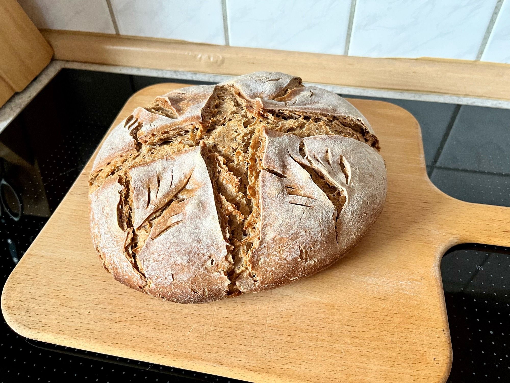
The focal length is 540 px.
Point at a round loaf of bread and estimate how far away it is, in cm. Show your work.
Location: (233, 188)
Edge pixels: (90, 223), (378, 153)
Size in the image = sqrt((378 - 90)**2 + (223 - 153)**2) = 296 px
Actual size ~ 23.5 cm
Depth = focal length * actual size / size in the image = 540 * 23.5 / 296 = 42.9 cm
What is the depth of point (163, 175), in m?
0.431
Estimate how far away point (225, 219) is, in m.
0.418
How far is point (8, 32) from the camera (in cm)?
62.2
